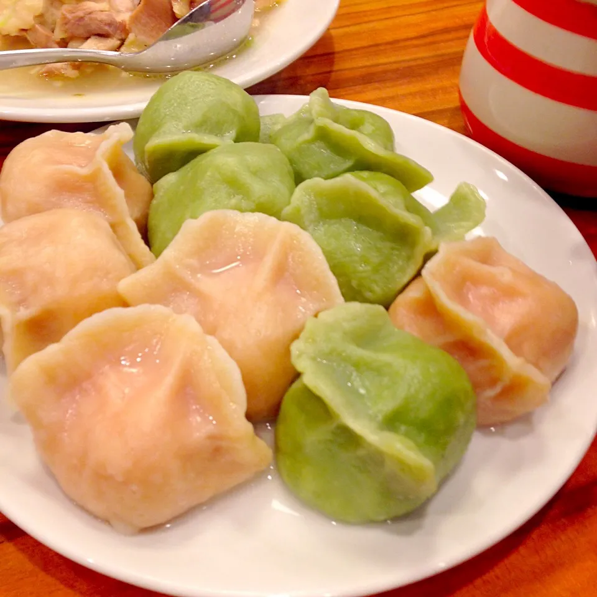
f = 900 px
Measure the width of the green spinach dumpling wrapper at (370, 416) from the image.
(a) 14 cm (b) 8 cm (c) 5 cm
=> (c)
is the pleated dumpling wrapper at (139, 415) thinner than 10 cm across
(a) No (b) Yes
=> (b)
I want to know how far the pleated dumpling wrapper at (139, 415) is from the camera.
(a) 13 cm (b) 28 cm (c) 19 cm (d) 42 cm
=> (c)
